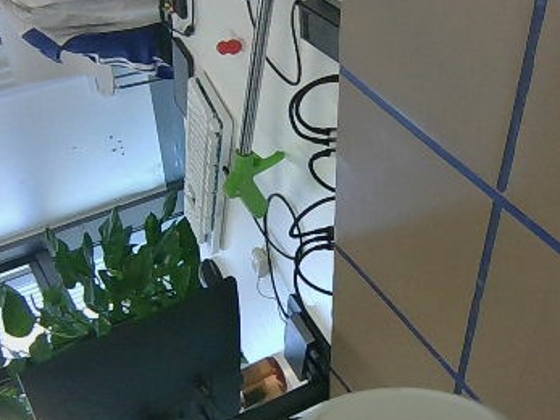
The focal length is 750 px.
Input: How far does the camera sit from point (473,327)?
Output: approx. 69.2 centimeters
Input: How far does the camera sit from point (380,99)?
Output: approx. 70.5 centimeters
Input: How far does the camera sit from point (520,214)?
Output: approx. 57.6 centimeters
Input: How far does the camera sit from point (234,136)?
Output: approx. 130.5 centimeters
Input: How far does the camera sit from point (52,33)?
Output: approx. 157.8 centimeters
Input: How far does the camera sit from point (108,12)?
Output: approx. 157.1 centimeters
